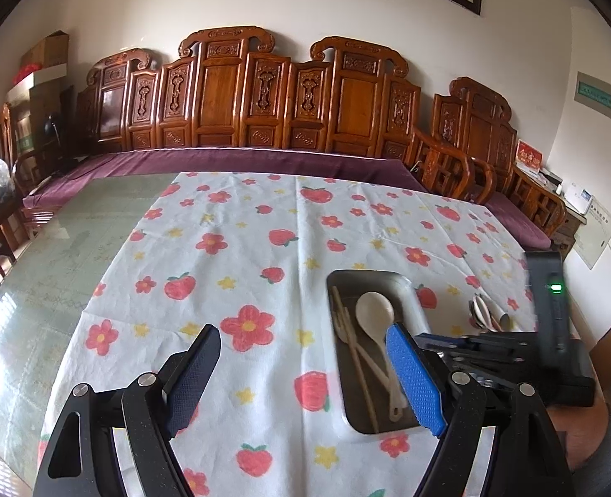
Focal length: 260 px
<question>I want to know how far the spot at pixel 295,57 is from the camera. Answer in a sentence.</question>
<answer>The spot at pixel 295,57 is at a depth of 1059 mm.</answer>
<question>I want to know how far the spot at pixel 491,183 is from the camera. Answer in a sentence.</question>
<answer>The spot at pixel 491,183 is at a depth of 773 mm.</answer>
<question>I want to know how far the spot at pixel 274,100 is from the camera. Answer in a sentence.</question>
<answer>The spot at pixel 274,100 is at a depth of 1125 mm.</answer>
<question>I want to know how far the spot at pixel 117,314 is from the camera. Answer in a sentence.</question>
<answer>The spot at pixel 117,314 is at a depth of 285 mm.</answer>
<question>I want to know how far the spot at pixel 416,121 is from the camera. Answer in a sentence.</question>
<answer>The spot at pixel 416,121 is at a depth of 1177 mm.</answer>
<question>I want to know how far the spot at pixel 288,145 is from the camera. Answer in a sentence.</question>
<answer>The spot at pixel 288,145 is at a depth of 1235 mm.</answer>
